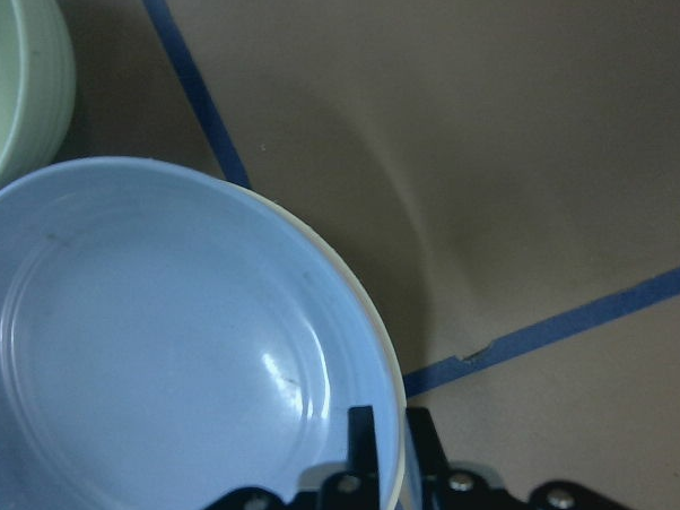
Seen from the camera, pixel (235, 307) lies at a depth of 21.0 cm.
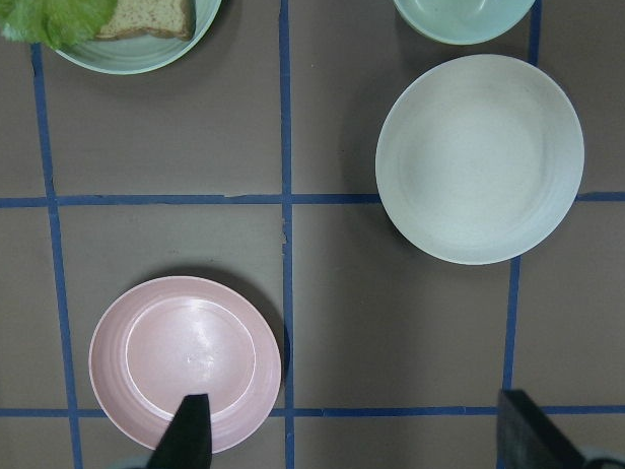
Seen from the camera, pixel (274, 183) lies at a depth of 48.2 cm.
